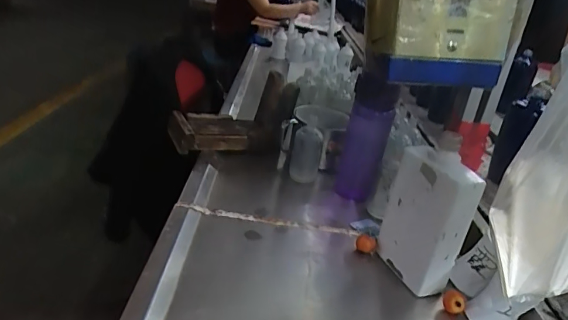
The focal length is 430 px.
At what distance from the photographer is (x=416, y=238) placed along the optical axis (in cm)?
55.7

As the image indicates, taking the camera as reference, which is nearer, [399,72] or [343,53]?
[399,72]

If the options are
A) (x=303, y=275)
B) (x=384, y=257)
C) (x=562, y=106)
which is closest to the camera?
(x=562, y=106)

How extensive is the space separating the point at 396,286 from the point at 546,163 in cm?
31.1

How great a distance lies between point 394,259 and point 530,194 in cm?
26.5

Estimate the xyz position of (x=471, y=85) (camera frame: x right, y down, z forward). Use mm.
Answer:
(236, -94, 543)

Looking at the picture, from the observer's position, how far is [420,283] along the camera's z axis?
55.6 centimetres

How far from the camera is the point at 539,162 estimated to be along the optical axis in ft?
1.141

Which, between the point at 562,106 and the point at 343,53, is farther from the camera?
the point at 343,53

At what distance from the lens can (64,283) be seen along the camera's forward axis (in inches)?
62.11

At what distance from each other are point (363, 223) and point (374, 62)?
10.02 inches

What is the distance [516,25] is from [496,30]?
25mm

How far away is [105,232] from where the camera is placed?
1.504 m

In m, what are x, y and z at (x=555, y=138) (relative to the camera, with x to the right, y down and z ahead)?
(0.214, -0.017, 0.339)

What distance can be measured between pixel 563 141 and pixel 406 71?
0.203 metres

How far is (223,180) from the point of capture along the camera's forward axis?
76.2 centimetres

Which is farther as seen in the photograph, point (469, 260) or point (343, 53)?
point (343, 53)

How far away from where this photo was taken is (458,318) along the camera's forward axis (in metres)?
0.548

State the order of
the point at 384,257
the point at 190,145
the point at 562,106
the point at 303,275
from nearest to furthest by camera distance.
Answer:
the point at 562,106 → the point at 303,275 → the point at 384,257 → the point at 190,145

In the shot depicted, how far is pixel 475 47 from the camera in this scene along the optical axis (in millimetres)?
498

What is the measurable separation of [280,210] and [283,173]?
9.5cm

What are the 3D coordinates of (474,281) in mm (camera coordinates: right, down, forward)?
(253, 162, 572)

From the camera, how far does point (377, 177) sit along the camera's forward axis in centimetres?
73.0
